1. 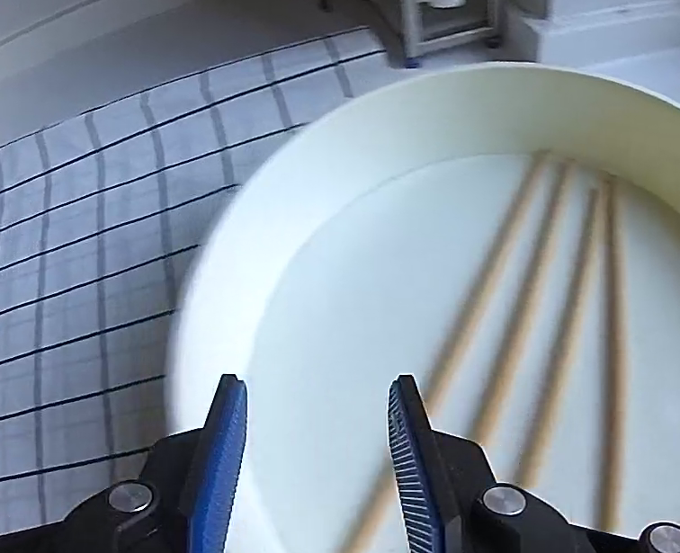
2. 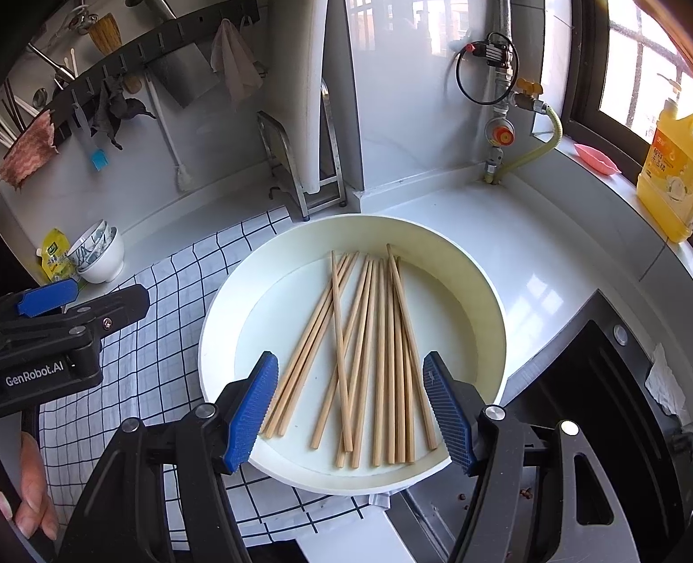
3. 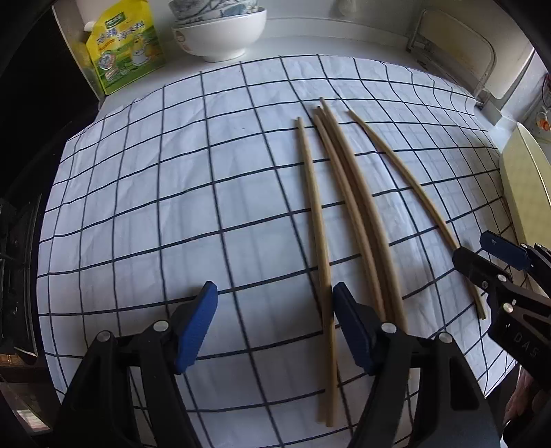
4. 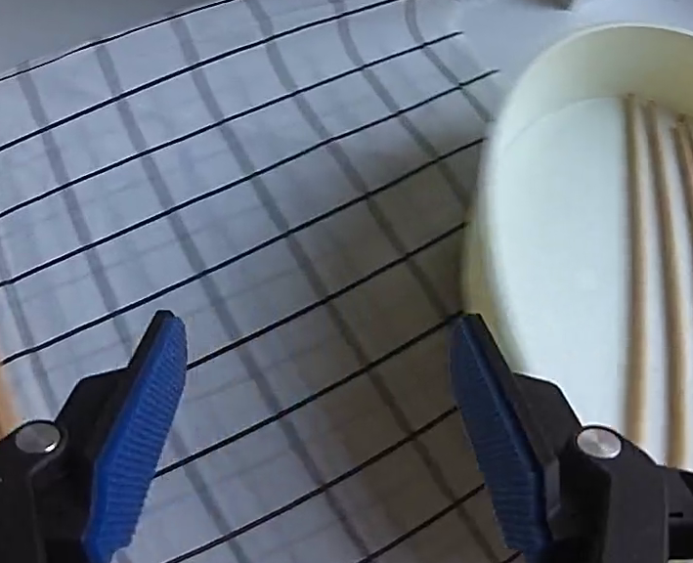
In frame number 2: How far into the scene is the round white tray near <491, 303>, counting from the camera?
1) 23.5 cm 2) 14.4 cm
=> 1)
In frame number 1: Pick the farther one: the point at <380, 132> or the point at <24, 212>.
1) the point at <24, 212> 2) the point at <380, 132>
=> 1)
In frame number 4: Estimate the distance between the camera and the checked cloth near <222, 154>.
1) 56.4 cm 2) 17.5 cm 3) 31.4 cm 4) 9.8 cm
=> 3)
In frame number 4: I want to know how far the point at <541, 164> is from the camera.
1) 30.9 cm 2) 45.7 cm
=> 1)
